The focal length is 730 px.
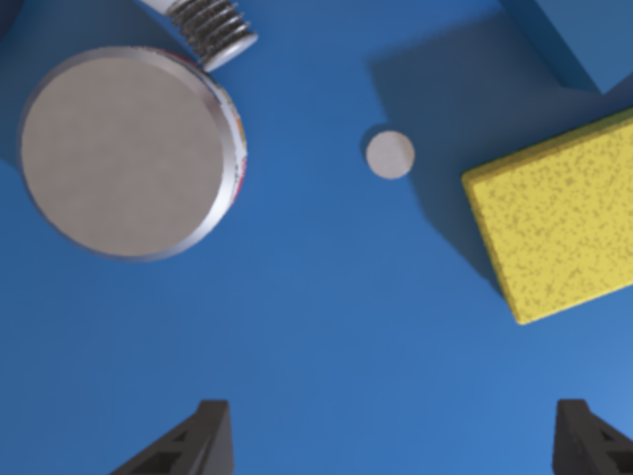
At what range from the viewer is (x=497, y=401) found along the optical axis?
34.4 centimetres

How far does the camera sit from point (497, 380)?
34.1 centimetres

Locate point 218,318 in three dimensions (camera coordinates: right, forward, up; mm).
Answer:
(-45, 341, -37)

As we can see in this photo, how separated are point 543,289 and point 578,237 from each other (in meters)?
0.026

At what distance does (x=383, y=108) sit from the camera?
313 mm

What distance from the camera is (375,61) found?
1.010 ft

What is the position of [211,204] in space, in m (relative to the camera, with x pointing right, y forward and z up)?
(-0.041, 0.292, 0.013)

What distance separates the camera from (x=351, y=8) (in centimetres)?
30.3

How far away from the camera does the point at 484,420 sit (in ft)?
1.137

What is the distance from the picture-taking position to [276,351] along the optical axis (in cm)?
34.4

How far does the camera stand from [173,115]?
0.284 m
